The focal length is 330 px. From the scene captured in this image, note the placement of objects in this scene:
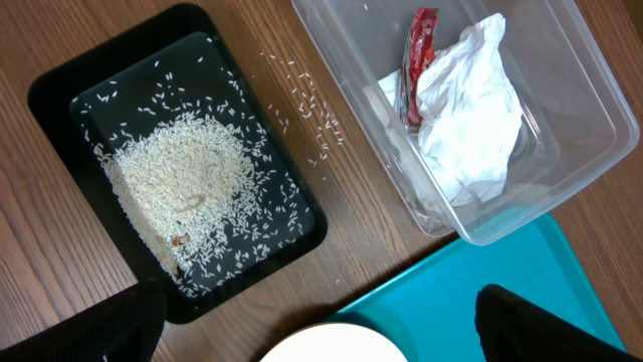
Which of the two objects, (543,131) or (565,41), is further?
(543,131)

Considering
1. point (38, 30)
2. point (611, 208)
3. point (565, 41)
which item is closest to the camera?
point (565, 41)

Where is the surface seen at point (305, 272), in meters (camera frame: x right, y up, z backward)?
(-0.019, -0.098, -0.360)

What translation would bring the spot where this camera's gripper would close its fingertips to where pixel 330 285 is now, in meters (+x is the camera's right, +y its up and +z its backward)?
(0.008, -0.080, -0.267)

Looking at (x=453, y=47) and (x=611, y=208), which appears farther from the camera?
(x=611, y=208)

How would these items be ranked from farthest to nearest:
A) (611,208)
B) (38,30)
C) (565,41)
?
(611,208) → (38,30) → (565,41)

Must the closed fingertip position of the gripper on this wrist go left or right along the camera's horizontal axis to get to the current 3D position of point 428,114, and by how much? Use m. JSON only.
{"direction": "right", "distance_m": 0.106}

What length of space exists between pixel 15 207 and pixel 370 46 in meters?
0.404

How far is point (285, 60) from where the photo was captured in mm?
355

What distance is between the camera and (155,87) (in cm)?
34.1

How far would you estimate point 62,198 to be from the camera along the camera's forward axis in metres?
0.330

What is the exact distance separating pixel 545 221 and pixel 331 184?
0.833ft

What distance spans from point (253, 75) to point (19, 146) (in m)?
0.246

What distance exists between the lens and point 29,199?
32.8cm

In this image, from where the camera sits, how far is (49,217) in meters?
0.330

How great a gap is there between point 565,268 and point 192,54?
0.491 meters

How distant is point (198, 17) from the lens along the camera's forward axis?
34.0 centimetres

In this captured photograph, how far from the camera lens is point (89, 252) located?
334 mm

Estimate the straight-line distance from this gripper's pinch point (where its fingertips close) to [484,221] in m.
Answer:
0.249

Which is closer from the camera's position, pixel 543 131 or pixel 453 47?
pixel 453 47

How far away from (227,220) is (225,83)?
14.6 cm

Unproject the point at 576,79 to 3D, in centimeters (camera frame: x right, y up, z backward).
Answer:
(23.6, 9.6, -30.2)

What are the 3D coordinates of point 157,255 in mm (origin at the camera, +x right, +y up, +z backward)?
(-175, -77, -342)

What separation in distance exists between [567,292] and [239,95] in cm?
44.6

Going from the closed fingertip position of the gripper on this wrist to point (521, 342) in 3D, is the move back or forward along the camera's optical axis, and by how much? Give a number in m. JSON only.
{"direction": "back", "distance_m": 0.020}

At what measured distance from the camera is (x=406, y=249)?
0.371 metres

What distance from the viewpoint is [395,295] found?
1.208 ft
